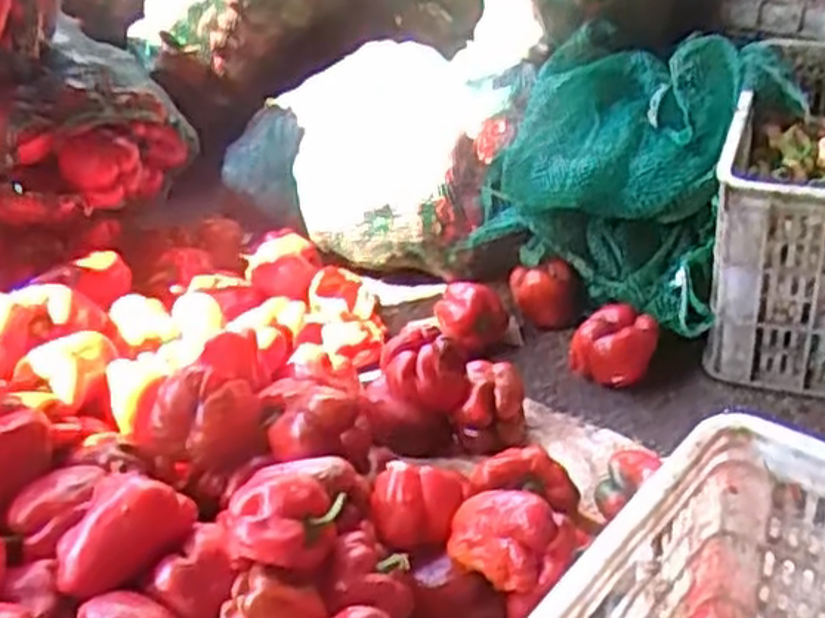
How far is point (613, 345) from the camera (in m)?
1.222
